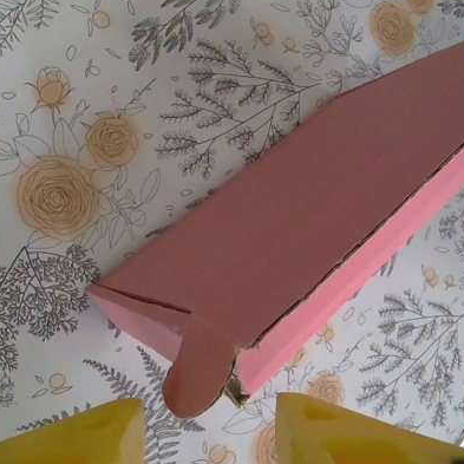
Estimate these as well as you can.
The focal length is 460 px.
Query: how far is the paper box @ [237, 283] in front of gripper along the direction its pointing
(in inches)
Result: 1.6 inches.
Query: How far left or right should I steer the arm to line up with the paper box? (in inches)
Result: 0.3 inches right.
